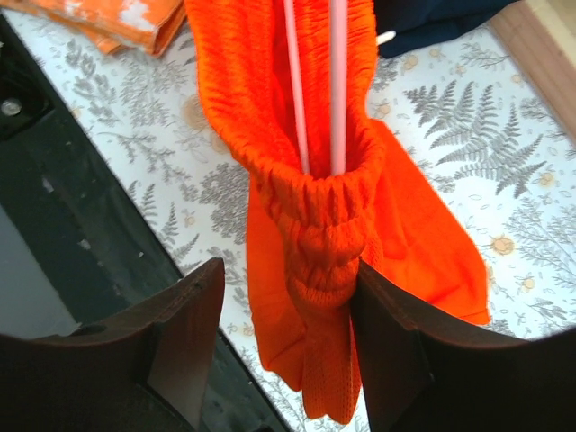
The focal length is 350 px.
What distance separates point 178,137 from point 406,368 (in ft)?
1.157

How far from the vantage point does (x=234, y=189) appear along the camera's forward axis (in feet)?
1.210

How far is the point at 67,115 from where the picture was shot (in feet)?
1.261

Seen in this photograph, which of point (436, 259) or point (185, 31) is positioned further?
point (185, 31)

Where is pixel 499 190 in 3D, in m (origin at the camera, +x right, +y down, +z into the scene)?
(0.214, -0.030, 0.357)

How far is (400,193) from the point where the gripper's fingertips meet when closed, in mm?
235

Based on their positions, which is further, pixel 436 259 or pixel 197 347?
pixel 436 259

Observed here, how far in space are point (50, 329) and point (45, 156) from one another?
0.187 m

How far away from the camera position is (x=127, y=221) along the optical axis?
14.70 inches

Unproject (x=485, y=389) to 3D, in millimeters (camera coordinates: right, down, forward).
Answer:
(28, 24, 50)

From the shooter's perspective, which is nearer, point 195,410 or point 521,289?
point 195,410

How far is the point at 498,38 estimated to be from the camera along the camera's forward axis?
14.25 inches

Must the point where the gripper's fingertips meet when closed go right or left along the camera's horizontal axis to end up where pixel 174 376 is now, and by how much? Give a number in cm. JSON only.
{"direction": "left", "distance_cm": 2.6}

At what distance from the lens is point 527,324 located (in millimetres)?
348

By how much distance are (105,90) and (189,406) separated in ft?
1.256

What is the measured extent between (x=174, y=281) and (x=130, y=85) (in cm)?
21.7

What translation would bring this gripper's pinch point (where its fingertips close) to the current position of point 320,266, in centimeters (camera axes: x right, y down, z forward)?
(1.2, -0.4, -3.3)

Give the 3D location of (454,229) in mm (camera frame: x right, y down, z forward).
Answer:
(166, 10, 350)

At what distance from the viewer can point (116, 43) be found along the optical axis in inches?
14.21

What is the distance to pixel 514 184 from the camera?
356mm

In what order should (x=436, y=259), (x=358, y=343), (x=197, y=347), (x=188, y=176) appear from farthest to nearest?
(x=188, y=176)
(x=436, y=259)
(x=358, y=343)
(x=197, y=347)

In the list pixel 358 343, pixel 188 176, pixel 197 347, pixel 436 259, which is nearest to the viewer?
pixel 197 347

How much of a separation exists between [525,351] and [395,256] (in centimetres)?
30.8

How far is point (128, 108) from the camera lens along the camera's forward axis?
379 mm

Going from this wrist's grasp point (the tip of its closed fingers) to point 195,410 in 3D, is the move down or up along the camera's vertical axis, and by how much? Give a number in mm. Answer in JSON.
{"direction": "down", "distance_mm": 38}

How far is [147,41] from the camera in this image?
0.340m

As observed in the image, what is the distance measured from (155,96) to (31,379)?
1.262 ft
